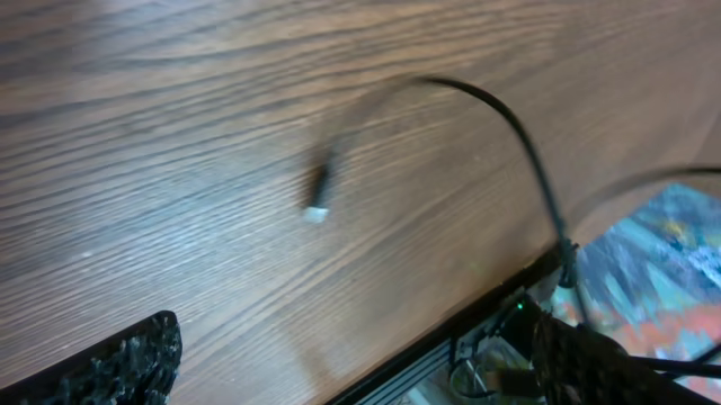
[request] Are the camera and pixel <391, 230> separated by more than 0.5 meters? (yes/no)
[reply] No
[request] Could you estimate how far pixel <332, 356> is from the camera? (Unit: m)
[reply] 0.353
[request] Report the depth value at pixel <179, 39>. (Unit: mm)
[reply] 160
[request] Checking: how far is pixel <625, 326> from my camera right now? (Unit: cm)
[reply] 101.5
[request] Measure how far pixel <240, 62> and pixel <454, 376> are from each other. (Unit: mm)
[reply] 442
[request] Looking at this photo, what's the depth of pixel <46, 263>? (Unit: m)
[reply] 0.176
